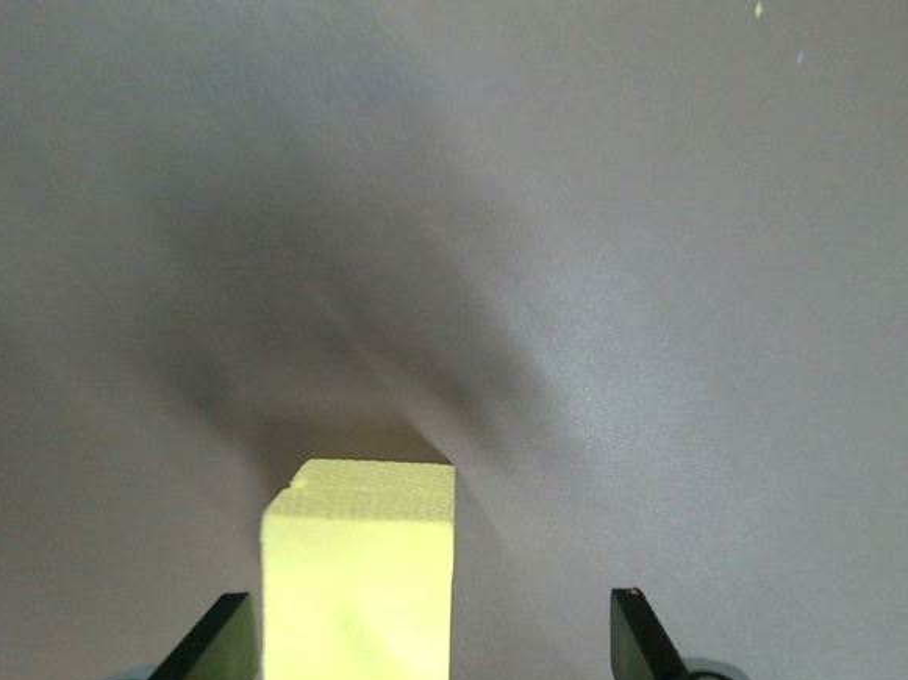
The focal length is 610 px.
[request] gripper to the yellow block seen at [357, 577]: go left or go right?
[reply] left
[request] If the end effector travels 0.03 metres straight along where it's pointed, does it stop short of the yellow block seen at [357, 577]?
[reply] No
